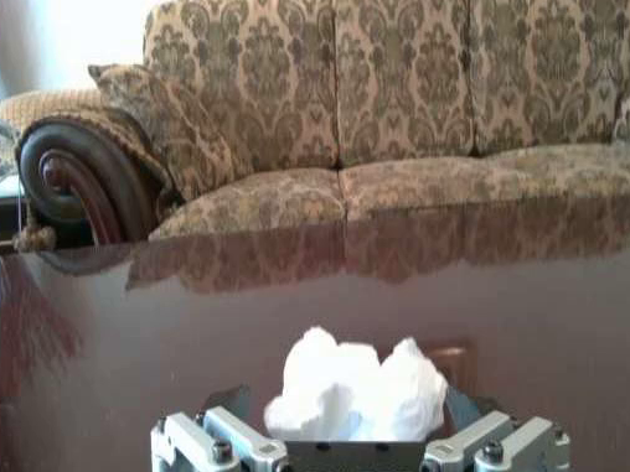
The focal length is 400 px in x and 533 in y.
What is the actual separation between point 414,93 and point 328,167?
0.395 metres

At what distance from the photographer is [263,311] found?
1.358ft

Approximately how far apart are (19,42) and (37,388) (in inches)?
79.60

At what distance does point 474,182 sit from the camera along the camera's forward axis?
106.1cm

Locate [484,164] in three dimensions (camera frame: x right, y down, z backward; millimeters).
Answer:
(520, -165, -1235)

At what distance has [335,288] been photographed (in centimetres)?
45.9

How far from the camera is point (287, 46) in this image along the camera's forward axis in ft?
5.143

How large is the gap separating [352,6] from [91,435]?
1.560 m

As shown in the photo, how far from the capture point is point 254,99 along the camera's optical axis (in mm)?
1557

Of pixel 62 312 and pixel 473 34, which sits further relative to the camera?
pixel 473 34

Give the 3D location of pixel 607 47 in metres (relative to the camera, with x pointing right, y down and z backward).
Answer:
(1.110, -0.536, -1.531)

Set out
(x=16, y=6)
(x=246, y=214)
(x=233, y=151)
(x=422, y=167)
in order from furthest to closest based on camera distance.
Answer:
1. (x=16, y=6)
2. (x=233, y=151)
3. (x=422, y=167)
4. (x=246, y=214)

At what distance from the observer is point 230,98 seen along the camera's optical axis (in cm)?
155.5

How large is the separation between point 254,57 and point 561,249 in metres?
1.295

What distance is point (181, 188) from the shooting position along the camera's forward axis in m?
1.134

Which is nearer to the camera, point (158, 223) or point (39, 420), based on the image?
point (39, 420)

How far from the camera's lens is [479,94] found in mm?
1559
